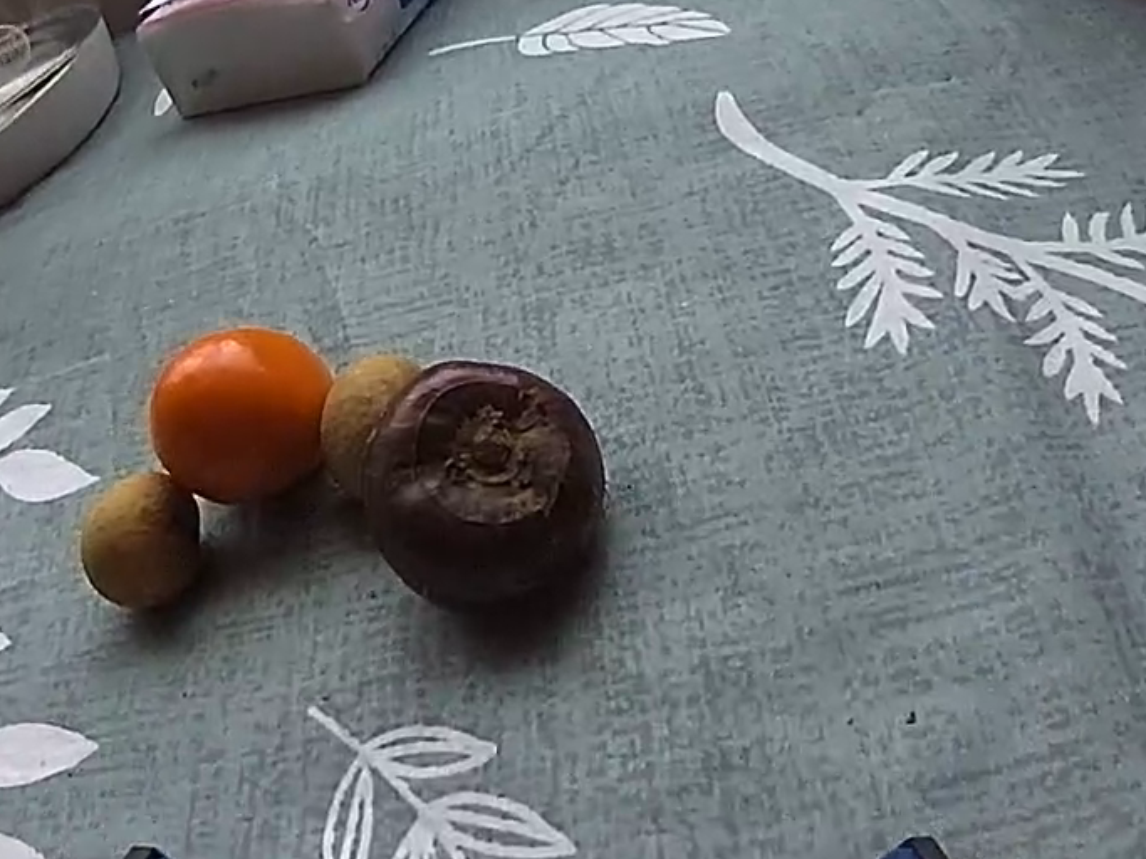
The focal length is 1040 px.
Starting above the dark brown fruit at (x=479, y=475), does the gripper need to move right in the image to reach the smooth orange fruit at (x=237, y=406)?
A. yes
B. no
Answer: B.
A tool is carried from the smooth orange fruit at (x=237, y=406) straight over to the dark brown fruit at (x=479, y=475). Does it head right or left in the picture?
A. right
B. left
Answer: A.
